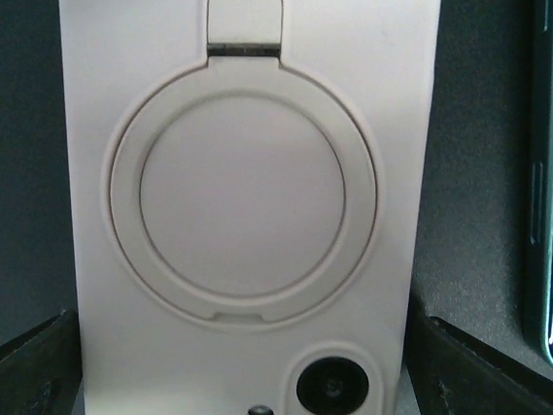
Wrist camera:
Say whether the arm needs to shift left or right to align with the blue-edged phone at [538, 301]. Horizontally, the blue-edged phone at [538, 301] is offset from the gripper to the right.
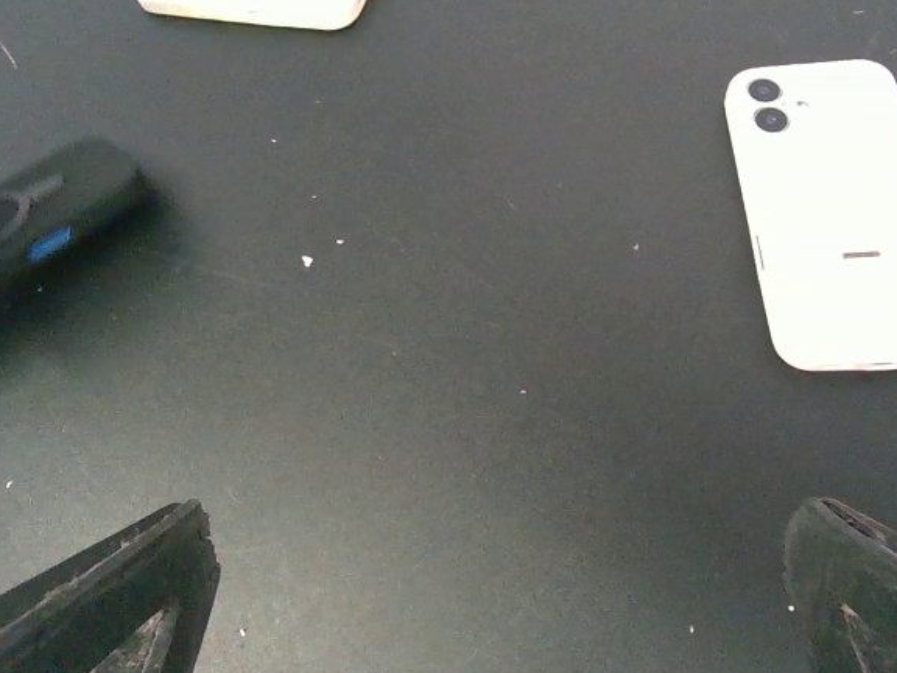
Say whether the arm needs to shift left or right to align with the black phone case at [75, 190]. Horizontally, the black phone case at [75, 190] is offset from the gripper to the left.
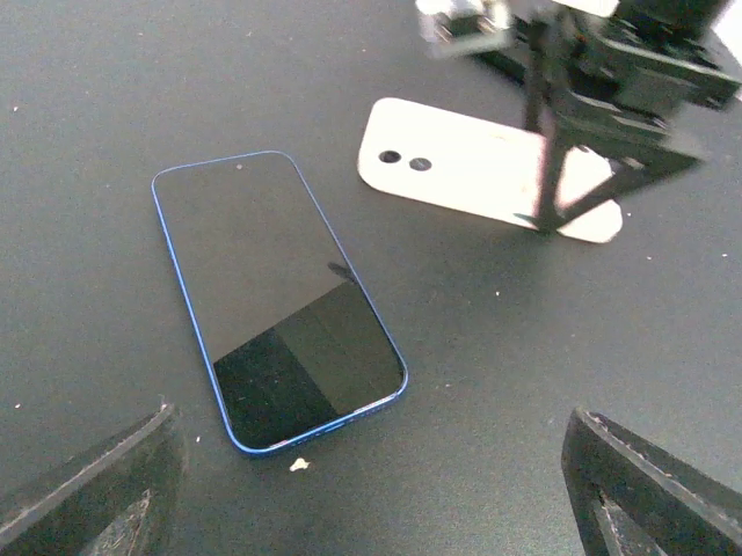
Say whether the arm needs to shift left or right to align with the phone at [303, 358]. Horizontally, the phone at [303, 358] is offset from the gripper to the left.
